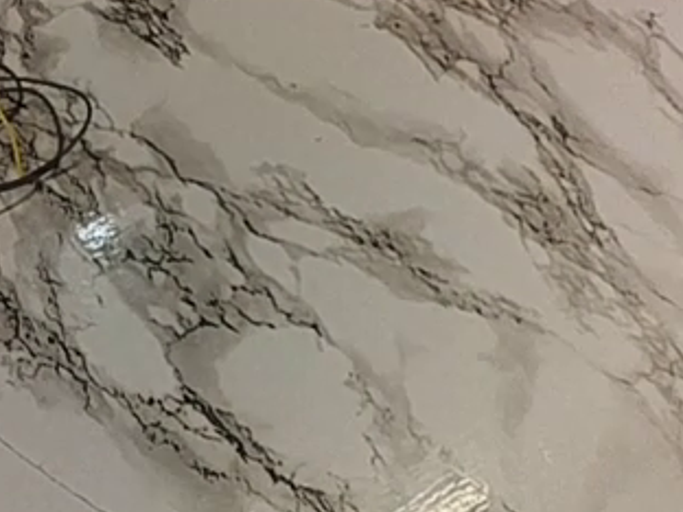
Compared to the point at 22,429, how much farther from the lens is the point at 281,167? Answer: Around 7cm, I think.
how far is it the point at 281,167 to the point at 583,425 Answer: I'd say 16cm.
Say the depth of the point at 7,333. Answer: About 26cm.
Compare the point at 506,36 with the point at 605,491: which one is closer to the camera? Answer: The point at 605,491, by the look of it.
